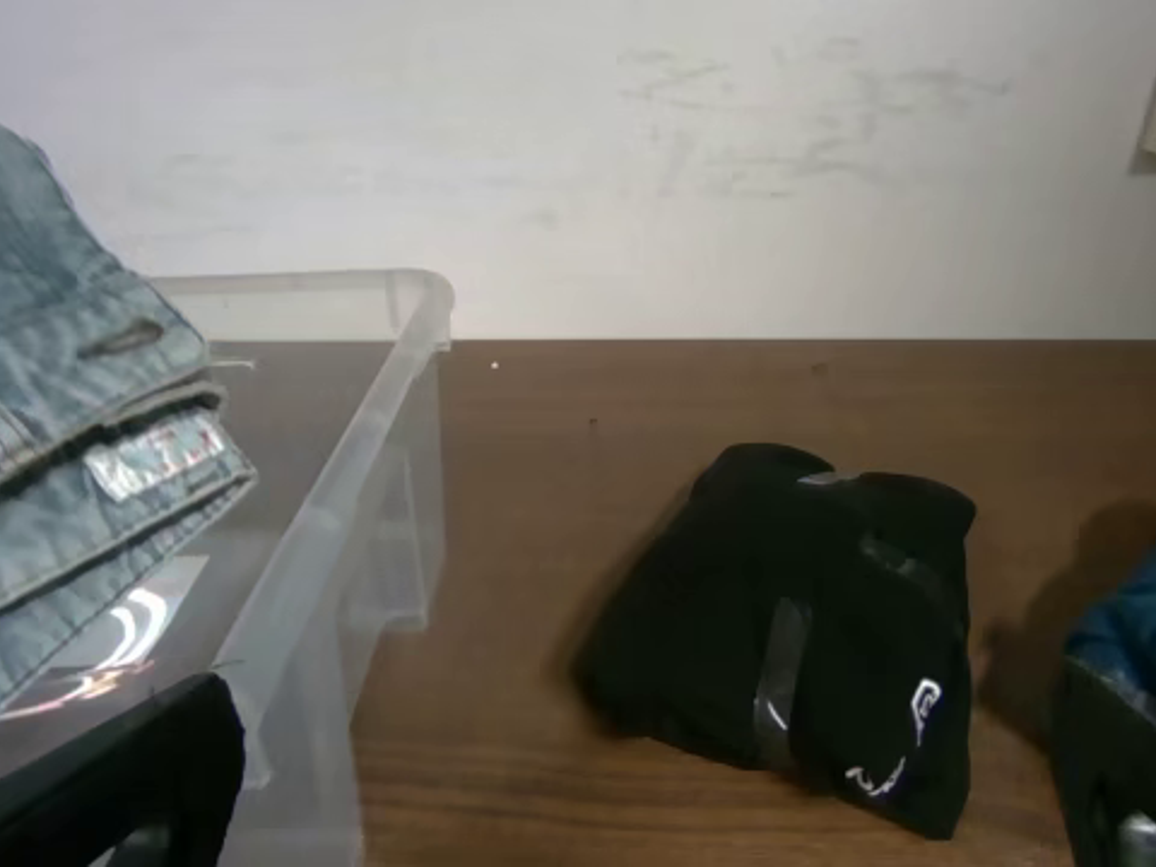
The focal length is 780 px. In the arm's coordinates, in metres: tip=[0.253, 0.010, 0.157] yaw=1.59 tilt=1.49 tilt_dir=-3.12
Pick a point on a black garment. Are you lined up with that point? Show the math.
Black garment: at (844, 545)
Spot straight below the gripper: below the picture
Error right in the picture ≈ 0.090 m
Error up in the picture ≈ 0.182 m
Picture right, in the arm's axes = (cos(yaw), sin(yaw)) = (cos(1.59), sin(1.59)) = (-0.019, 1.000)
Picture up, in the arm's axes = (-sin(yaw), cos(yaw)) = (-1.000, -0.019)
Move = error right × picture right + error up × picture up = 0.090 × (-0.019, 1.000) + 0.182 × (-1.000, -0.019) = (-0.184, 0.087) m
Goal = tip + move = (0.253, 0.010) + (-0.184, 0.087) = (0.069, 0.097) m
Distance to move = √((-0.184)² + 0.087²) = 0.204 m
Lined up (within 0.02 m)? 0.204 ≥ 0.02, so no
